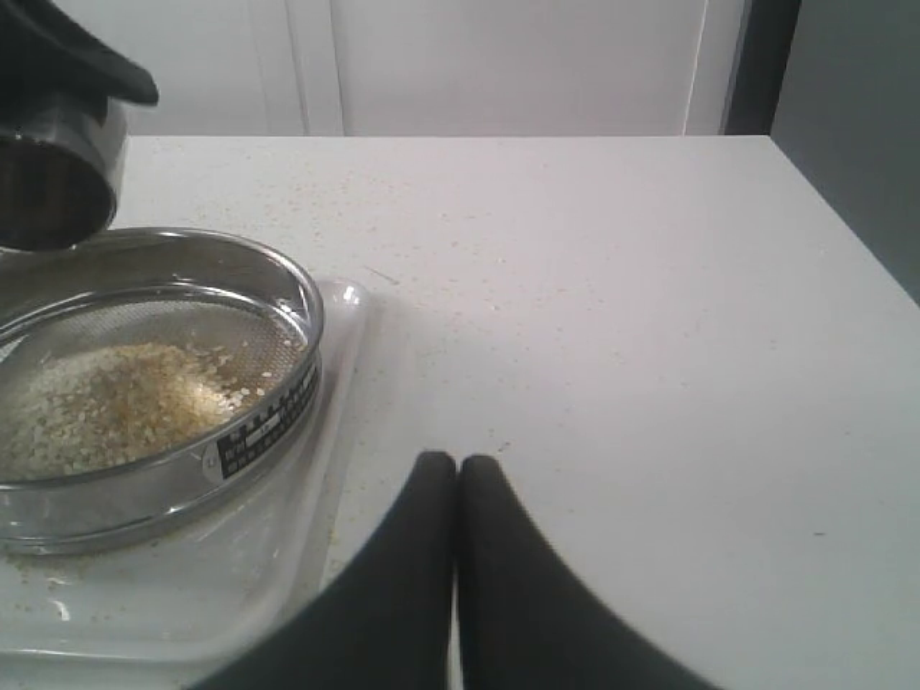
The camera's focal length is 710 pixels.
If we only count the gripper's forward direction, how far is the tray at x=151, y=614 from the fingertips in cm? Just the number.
13.4

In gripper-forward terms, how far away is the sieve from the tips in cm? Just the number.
28.2

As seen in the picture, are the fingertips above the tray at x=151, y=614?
yes

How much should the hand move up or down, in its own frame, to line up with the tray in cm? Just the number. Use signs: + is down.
14.8

